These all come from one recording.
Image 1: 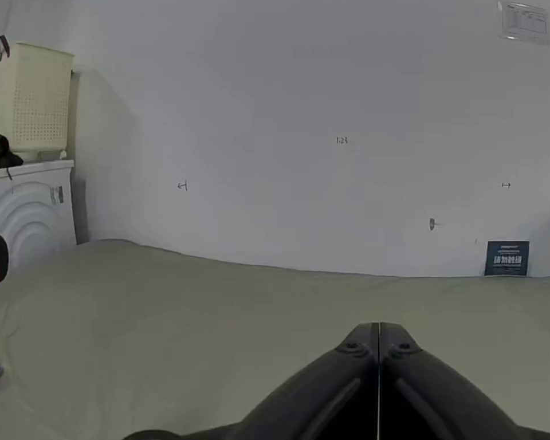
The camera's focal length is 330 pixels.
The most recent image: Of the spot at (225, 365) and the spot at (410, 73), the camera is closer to the spot at (225, 365).
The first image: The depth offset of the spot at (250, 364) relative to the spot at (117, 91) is -72 centimetres.
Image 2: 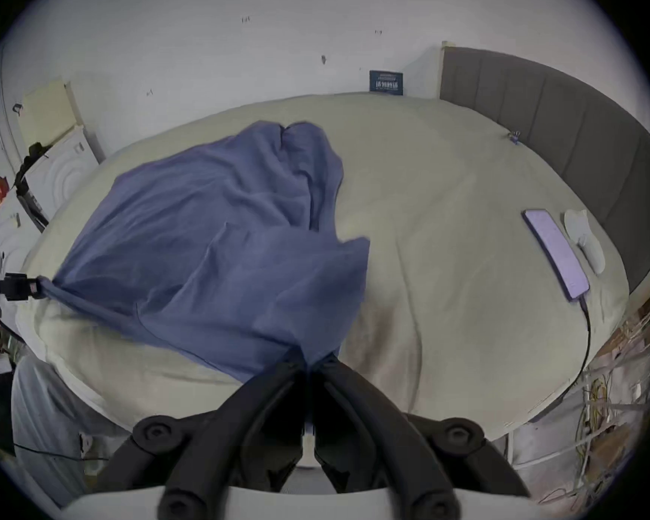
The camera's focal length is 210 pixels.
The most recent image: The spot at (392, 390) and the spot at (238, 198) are 27 centimetres apart.
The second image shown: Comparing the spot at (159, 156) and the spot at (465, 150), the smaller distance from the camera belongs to the spot at (465, 150).
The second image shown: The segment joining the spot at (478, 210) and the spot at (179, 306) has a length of 38 centimetres.
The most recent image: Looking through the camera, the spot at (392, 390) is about 14 centimetres away.
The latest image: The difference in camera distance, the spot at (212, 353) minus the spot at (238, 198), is -10 centimetres.
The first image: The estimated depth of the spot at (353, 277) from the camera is 107 centimetres.
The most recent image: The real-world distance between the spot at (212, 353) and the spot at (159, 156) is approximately 64 centimetres.
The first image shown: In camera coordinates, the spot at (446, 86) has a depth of 93 centimetres.
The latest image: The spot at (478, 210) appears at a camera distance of 25 centimetres.
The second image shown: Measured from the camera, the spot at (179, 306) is 17 centimetres away.
